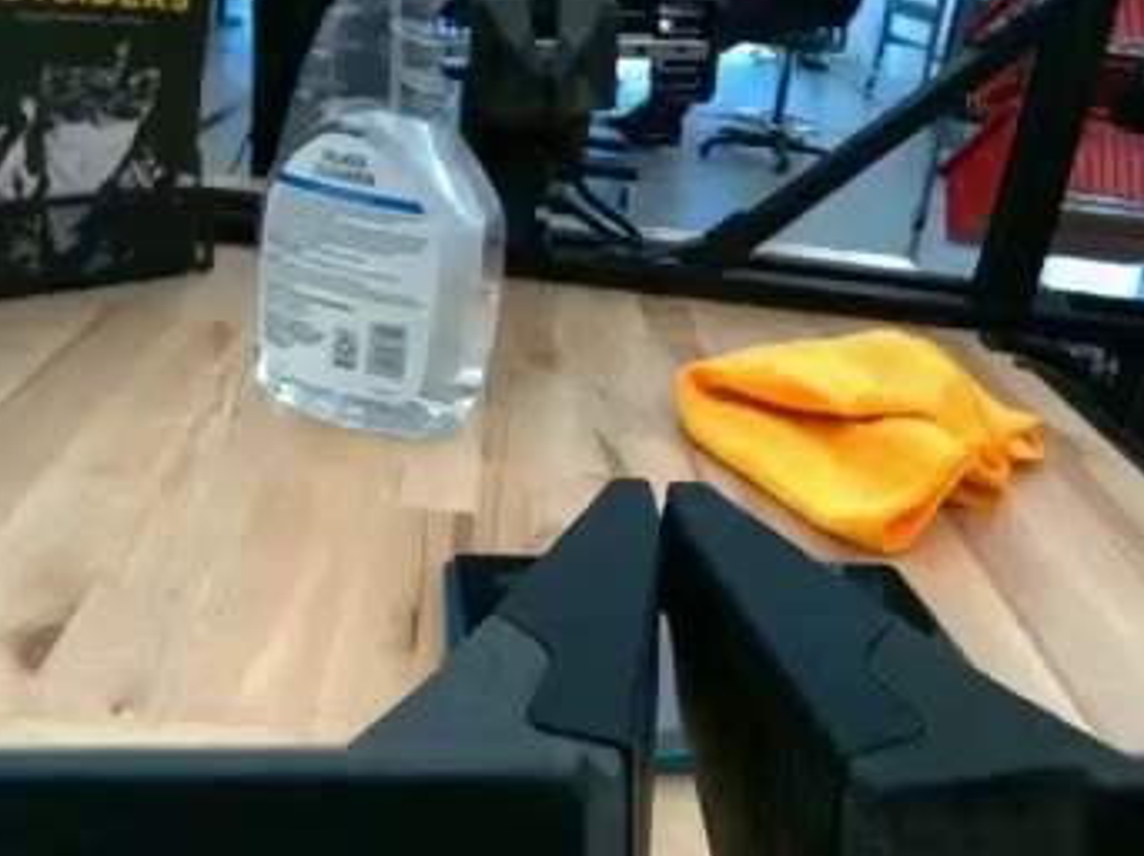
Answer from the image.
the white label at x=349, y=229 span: 114 mm.
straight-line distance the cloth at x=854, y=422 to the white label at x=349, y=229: 270 mm.
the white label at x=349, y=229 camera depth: 460 mm.
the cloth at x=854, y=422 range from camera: 552 mm.
